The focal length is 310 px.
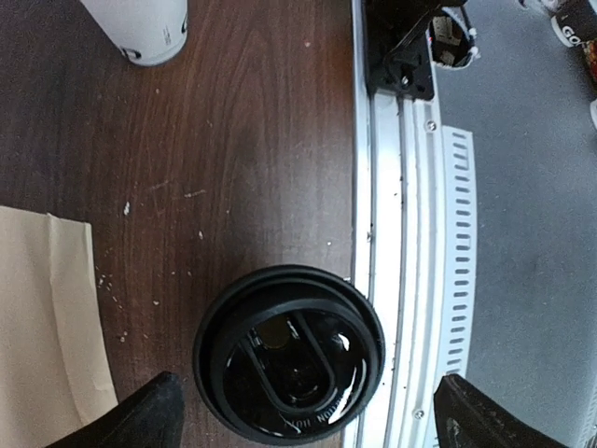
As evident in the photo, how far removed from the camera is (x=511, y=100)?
0.30m

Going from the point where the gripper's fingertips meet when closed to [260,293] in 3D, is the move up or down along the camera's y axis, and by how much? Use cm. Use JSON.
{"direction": "up", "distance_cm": 2.8}

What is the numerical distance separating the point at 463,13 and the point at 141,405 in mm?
448

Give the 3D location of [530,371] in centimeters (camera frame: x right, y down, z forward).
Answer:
(27.0, 16.6, 28.9)

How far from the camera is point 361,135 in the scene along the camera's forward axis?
258mm

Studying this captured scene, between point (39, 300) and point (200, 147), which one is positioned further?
point (200, 147)

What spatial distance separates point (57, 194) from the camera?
205 millimetres

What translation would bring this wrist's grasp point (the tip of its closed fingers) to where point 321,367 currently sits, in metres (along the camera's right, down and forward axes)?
(0.005, 0.003, 0.030)

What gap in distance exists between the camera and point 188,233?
0.23 m

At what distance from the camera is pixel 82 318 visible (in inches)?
7.22

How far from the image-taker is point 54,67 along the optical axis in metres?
0.20

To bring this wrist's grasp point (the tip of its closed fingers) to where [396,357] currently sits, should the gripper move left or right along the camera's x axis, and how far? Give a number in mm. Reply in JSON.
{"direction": "right", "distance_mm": 79}

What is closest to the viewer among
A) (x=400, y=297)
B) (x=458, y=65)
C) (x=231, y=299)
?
(x=231, y=299)

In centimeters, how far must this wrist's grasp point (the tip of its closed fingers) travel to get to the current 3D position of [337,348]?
3.7

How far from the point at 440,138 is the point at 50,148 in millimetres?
357

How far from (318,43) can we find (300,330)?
0.829 feet

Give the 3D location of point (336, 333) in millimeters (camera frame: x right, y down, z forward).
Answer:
(12, 42, 126)

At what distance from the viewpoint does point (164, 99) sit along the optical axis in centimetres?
22.7

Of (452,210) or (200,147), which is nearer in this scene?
(200,147)

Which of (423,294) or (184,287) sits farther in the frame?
(423,294)

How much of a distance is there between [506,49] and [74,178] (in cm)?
50.2

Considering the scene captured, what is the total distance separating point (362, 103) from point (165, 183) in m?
0.18

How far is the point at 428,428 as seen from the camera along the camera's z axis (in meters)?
0.26

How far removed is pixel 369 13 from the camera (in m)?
0.26

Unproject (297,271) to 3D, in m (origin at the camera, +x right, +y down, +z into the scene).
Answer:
(-0.004, 0.016, 0.137)

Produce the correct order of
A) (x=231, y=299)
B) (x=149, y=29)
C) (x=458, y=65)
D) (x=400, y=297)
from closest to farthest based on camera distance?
(x=231, y=299), (x=149, y=29), (x=400, y=297), (x=458, y=65)

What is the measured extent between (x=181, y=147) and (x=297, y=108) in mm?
100
